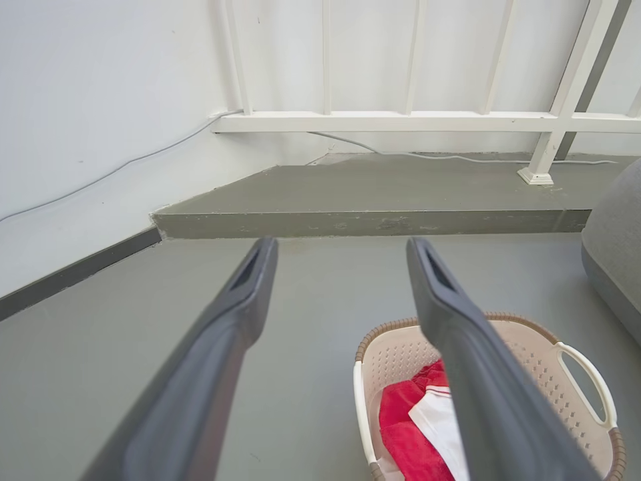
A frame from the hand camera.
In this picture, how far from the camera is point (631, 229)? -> About 51.5 centimetres
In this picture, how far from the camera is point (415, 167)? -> About 96.2 centimetres
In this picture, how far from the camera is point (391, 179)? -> About 90.6 centimetres
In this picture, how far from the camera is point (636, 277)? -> About 50.6 centimetres
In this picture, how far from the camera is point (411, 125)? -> About 77.4 centimetres
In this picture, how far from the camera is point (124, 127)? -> About 65.0 centimetres
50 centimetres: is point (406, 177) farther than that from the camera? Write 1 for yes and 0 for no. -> 1
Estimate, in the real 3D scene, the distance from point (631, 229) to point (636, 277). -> About 8.0 centimetres
